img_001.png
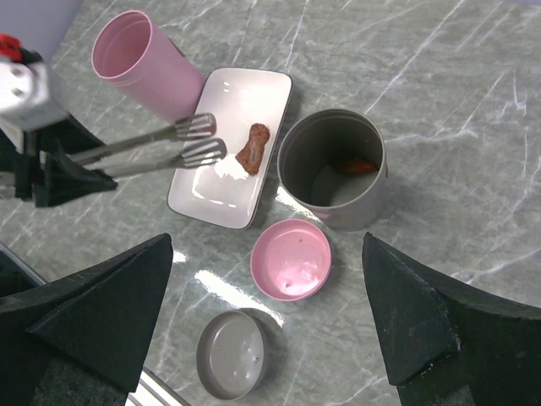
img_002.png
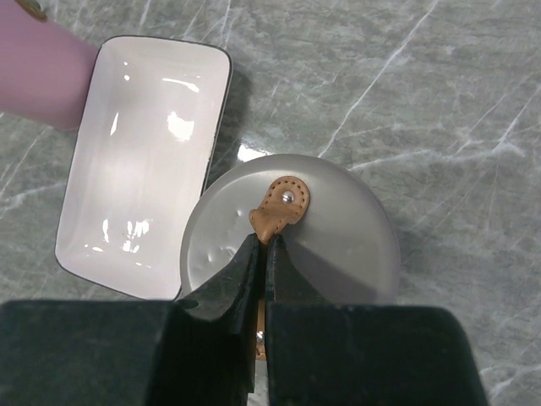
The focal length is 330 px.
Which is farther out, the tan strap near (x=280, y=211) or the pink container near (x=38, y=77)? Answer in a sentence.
Comparing the tan strap near (x=280, y=211) with the pink container near (x=38, y=77), the object at greater depth is the pink container.
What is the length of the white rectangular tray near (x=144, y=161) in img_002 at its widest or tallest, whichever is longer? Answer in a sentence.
The overall length of the white rectangular tray near (x=144, y=161) in img_002 works out to 251 mm.
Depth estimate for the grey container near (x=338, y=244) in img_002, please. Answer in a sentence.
The camera sees the grey container near (x=338, y=244) in img_002 at a depth of 144 mm.
